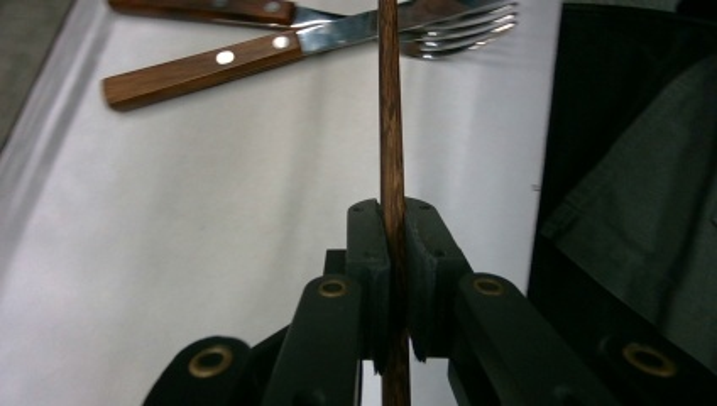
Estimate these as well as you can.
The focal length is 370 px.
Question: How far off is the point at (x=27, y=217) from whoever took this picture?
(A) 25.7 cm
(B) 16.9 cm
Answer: B

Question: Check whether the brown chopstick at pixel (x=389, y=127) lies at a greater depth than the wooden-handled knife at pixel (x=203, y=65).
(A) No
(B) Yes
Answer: A

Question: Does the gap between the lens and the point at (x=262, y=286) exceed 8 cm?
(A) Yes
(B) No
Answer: A

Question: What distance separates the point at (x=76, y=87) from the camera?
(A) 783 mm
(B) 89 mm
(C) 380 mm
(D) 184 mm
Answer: D

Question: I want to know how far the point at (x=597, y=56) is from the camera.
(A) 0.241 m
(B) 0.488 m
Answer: A

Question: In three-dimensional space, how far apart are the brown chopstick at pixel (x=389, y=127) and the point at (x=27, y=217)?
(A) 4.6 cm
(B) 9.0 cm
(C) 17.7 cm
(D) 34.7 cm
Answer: C

